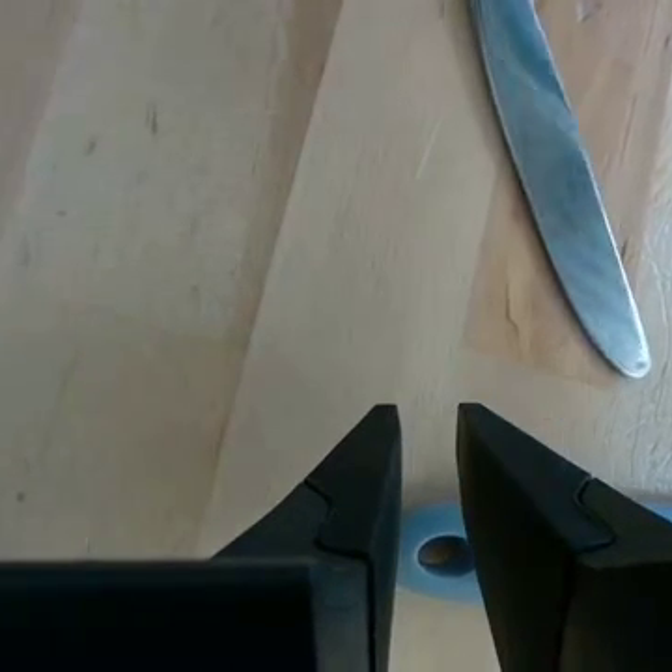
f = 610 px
**Question:** how much left or right till im lined up with the blade at 531,103
Measure in inches. Reply in plain English.
**Answer:** Roughly 0.9 inches to the right for the blade at 531,103.

**Question:** For the tool to point directly at the blade at 531,103, does it move up or down in the camera picture? Reply in plain English.
**Answer:** Should be up.

**Question:** How far forward until the jaws are level with the blade at 531,103? Measure in inches. Reply in plain English.
**Answer:** About 2.2 inches along the axis.

